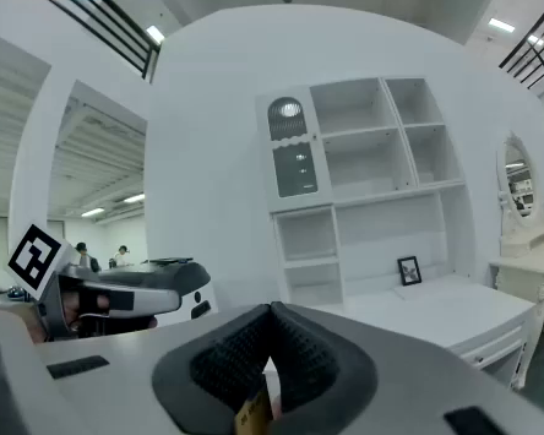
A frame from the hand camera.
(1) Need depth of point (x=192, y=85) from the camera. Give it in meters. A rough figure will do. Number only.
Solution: 1.38
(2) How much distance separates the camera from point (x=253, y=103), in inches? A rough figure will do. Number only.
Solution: 47
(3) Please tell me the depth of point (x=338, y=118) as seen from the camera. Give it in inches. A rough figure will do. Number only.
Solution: 41
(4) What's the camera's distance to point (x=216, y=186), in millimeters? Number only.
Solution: 1260
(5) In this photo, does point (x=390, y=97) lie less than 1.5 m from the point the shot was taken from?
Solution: yes
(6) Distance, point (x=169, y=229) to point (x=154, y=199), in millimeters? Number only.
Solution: 327
